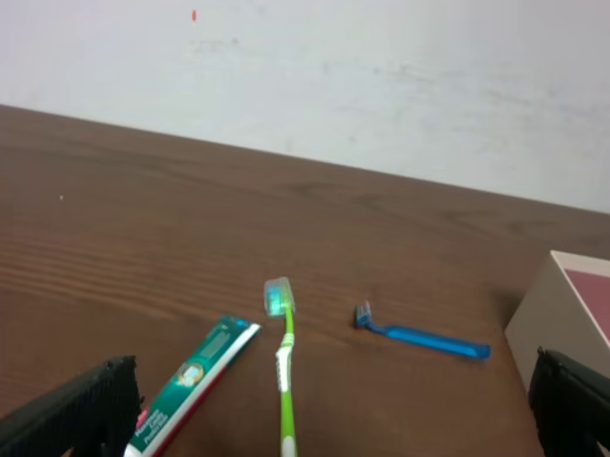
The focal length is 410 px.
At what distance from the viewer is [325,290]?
373 millimetres

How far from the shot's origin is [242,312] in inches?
13.24

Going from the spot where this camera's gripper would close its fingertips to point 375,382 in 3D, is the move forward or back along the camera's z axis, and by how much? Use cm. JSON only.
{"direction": "forward", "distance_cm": 20.0}

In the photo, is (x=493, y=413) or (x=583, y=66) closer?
(x=493, y=413)

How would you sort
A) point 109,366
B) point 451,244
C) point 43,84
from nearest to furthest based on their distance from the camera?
point 109,366
point 451,244
point 43,84

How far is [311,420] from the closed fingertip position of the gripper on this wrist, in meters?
0.191

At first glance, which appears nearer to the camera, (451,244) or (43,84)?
(451,244)

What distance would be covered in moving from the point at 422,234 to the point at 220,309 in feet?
0.850

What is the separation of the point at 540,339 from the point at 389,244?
18.7cm

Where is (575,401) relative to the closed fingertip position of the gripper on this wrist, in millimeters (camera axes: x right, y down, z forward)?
(45, -2, -22)

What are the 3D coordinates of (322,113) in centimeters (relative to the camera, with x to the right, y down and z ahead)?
(2.5, -16.1, 57.7)

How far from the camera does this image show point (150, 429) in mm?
225

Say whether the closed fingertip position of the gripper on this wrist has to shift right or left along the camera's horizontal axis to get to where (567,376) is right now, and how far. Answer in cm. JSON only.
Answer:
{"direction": "right", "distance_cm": 4.7}

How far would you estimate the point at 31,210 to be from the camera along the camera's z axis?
41.2 cm

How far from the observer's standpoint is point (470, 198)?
584 mm

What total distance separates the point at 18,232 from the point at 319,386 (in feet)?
0.990

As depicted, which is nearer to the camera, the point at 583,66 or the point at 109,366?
the point at 109,366

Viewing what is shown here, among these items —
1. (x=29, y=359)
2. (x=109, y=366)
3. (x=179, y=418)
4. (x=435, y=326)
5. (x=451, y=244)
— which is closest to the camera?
(x=109, y=366)

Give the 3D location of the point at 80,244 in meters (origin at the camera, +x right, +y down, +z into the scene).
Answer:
(-0.200, 0.014, 0.379)

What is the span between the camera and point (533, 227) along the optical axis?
0.540 meters

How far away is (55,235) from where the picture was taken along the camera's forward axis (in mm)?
384

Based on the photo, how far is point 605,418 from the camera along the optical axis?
0.214 ft

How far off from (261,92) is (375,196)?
21.2 cm

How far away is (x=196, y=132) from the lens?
61.1cm

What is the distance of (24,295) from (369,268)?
290mm

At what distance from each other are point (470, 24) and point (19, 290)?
1.796ft

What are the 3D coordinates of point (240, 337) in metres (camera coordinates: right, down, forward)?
(-0.046, 0.078, 0.300)
